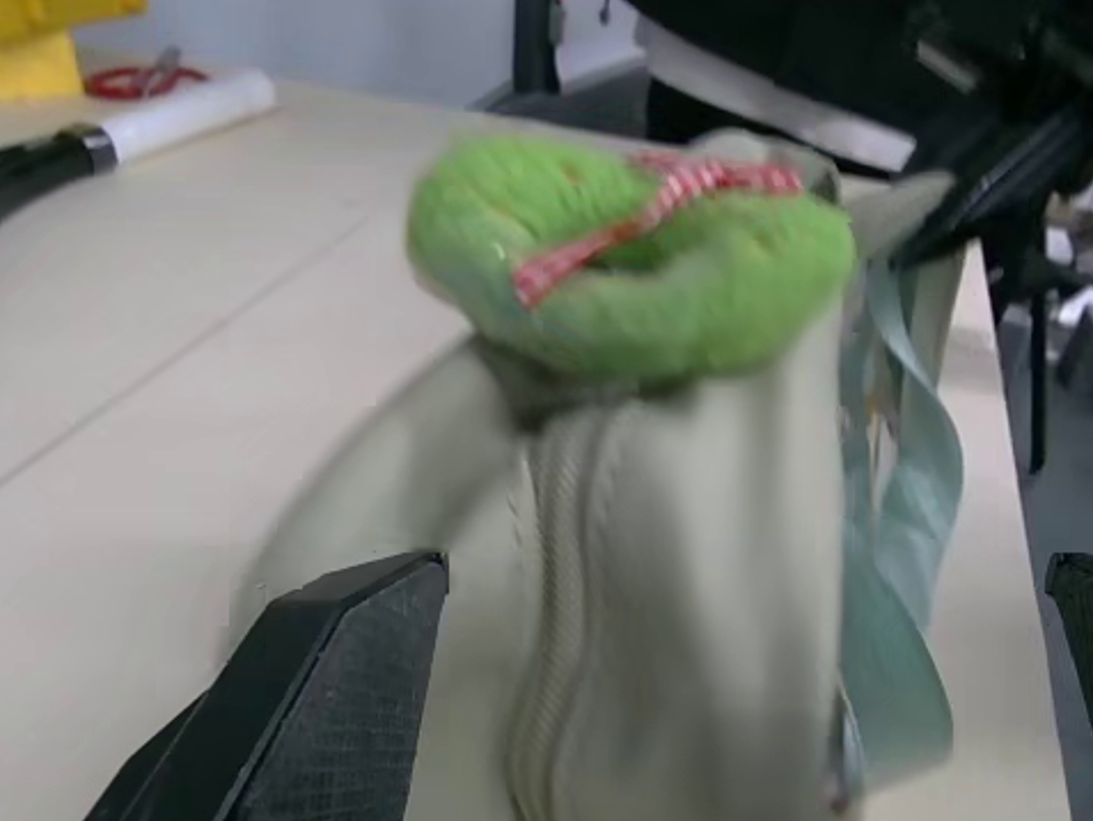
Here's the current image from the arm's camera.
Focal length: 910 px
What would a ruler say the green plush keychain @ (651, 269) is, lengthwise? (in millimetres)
66
